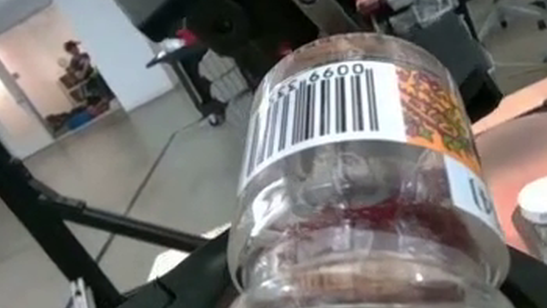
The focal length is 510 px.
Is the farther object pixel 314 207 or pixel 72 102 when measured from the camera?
pixel 72 102

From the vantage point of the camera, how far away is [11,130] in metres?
4.72

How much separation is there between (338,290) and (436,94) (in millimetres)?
42

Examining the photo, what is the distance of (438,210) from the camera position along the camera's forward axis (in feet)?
0.24

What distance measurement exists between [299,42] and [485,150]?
494mm

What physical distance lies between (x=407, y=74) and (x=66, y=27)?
204.88 inches

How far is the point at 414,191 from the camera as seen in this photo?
0.07m

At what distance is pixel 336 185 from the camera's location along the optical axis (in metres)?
0.08

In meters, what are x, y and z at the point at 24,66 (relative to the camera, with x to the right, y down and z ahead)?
(-2.268, -0.800, 4.699)

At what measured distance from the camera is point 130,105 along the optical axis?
5096mm

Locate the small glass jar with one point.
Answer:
(364, 205)

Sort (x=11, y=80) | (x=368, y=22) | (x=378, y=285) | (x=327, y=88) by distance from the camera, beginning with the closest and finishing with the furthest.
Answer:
(x=378, y=285), (x=327, y=88), (x=368, y=22), (x=11, y=80)

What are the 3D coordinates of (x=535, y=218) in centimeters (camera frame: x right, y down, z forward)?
(20.4, 5.0, 38.4)

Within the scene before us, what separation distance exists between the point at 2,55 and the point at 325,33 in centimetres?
516.4

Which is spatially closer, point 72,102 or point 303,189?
point 303,189

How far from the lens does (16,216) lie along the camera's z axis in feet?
2.24

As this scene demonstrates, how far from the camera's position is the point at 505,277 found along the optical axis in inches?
2.96

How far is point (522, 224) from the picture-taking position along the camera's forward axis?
0.41 metres
